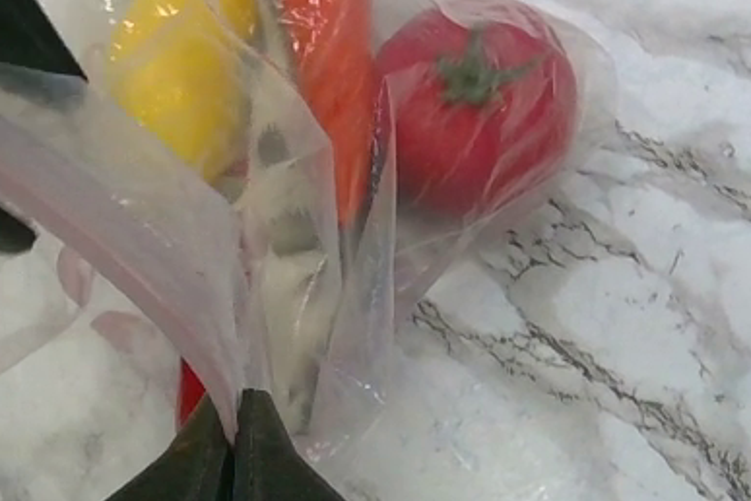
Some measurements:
Forward distance along the gripper's pointing direction, fingertips to the bag seen at (307,113) in cm? Answer in JSON.
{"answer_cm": 13.7}

how far forward must the claw go to be level with the red tomato seen at (484,94)
In cm, please. Answer in JSON.
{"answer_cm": 13.8}

Is the bag seen at (307,113) positioned to the left or right of the gripper in this frame? Answer in JSON.
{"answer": "right"}

How far do the fingertips need to slide left or right to match up with the red tomato seen at (484,94) in cm? Answer in JSON. Use signs: + is right.
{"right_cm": 7.9}

